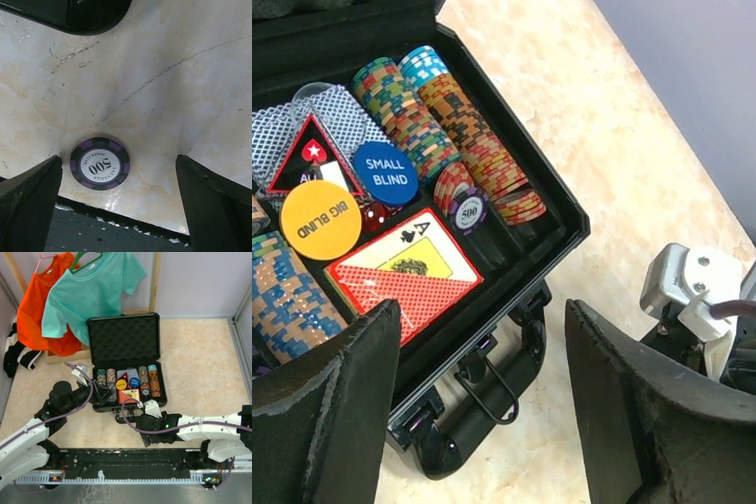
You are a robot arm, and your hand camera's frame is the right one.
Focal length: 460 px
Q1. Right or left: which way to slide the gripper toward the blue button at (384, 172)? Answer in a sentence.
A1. To reach the blue button at (384, 172), the hand has to go left.

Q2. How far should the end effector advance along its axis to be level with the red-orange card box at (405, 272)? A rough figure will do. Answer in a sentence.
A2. Only counting the approach direction, the red-orange card box at (405, 272) is forward of the fingertip plane by 10 cm.

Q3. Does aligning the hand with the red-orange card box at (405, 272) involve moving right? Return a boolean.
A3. False

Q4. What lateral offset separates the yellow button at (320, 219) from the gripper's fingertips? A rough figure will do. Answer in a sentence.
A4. Seen from the wrist camera, the yellow button at (320, 219) is offset from the fingertips by 10 cm left.

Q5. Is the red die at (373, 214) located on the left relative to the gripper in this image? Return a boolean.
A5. True

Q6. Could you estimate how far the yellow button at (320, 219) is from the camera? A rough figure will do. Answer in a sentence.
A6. The yellow button at (320, 219) lies at roughly 27 cm from the camera.

